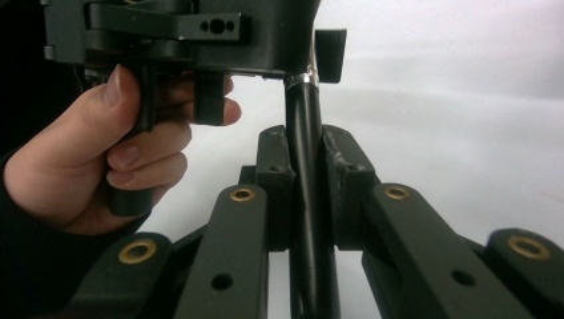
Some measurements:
[request] Give the pixel coordinates of a black handle.
[reply] [306, 219]
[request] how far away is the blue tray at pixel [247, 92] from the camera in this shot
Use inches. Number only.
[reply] can't see any blue tray
[request] Say which is more distant from the camera: the surface at [353, 173] or the surface at [342, 270].
[reply] surface at [342, 270]
